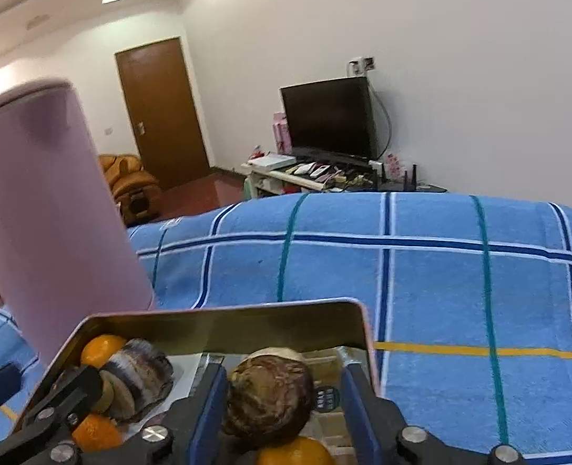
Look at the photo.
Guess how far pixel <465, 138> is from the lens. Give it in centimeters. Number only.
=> 123.2
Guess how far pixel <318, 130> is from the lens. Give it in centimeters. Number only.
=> 192.3
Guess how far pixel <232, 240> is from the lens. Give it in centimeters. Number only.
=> 28.7
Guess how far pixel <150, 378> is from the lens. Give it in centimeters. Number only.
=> 17.1
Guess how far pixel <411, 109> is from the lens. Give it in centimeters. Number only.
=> 143.4
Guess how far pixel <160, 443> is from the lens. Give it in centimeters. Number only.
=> 6.2
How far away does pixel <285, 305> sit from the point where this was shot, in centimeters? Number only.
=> 18.3
